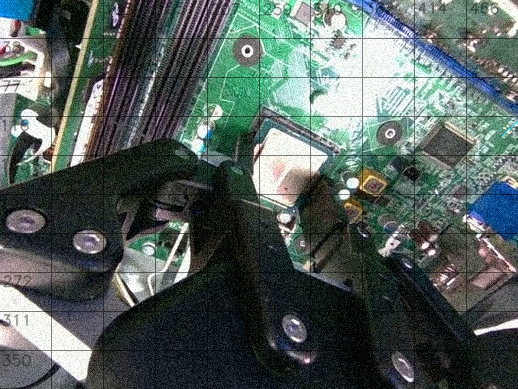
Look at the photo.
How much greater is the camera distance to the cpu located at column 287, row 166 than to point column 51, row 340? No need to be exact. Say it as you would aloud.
ninety-three millimetres
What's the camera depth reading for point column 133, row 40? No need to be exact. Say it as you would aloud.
one hundred twenty-two millimetres
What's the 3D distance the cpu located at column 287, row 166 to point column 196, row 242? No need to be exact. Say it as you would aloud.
sixty-two millimetres
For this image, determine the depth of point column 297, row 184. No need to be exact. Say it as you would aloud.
one hundred fifty-seven millimetres
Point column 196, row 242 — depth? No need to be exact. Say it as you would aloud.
one hundred eleven millimetres
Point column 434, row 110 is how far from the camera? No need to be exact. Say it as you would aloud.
one hundred forty-four millimetres
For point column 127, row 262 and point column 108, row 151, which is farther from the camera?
point column 127, row 262
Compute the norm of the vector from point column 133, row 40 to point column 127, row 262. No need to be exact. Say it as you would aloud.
one hundred thirty-three millimetres
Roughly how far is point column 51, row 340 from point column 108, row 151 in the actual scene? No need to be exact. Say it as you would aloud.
one hundred three millimetres
